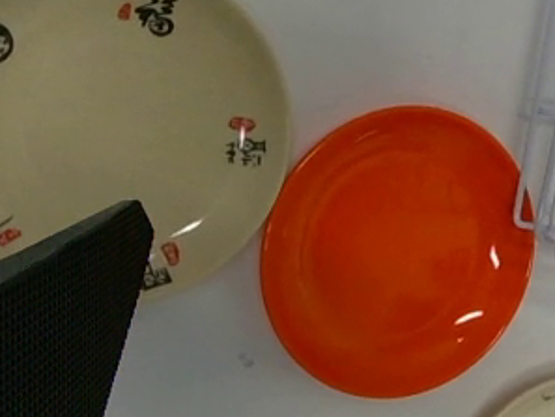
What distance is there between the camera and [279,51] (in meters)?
0.343

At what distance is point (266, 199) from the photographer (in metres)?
0.343

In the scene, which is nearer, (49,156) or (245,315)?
(49,156)

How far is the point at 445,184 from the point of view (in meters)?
0.371

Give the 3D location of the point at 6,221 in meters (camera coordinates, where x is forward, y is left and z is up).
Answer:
(0.324, 0.112, -0.004)

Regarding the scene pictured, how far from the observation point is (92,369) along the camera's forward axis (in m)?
0.132

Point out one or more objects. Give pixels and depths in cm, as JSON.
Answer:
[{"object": "orange plate", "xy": [397, 249], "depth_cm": 37.3}]

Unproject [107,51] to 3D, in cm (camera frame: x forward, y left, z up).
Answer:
(32.3, 7.3, 6.8)

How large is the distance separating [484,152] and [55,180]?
0.675 feet

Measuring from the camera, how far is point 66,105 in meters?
0.324

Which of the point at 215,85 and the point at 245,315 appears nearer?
the point at 215,85

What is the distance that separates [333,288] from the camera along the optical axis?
1.209 feet

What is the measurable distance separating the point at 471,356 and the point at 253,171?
15.7 cm

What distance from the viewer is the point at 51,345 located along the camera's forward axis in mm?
116

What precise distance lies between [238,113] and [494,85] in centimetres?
13.7

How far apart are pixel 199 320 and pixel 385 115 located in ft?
0.433

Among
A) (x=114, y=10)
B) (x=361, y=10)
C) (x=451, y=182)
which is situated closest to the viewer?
(x=114, y=10)

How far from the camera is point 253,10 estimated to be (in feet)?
1.105
